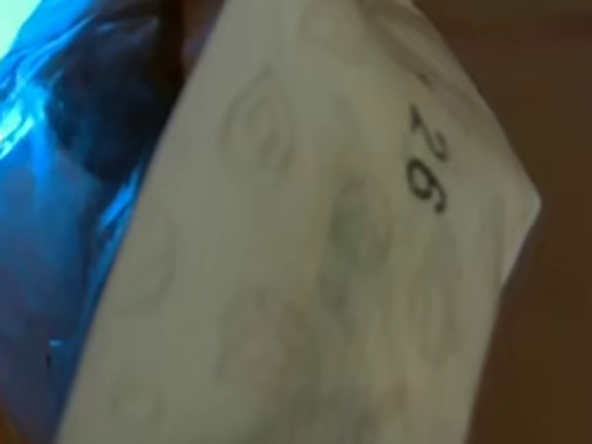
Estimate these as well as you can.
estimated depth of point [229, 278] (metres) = 0.07
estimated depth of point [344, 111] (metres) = 0.08
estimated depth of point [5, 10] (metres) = 0.14
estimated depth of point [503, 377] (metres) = 0.29
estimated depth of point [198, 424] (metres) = 0.06
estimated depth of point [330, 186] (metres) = 0.07
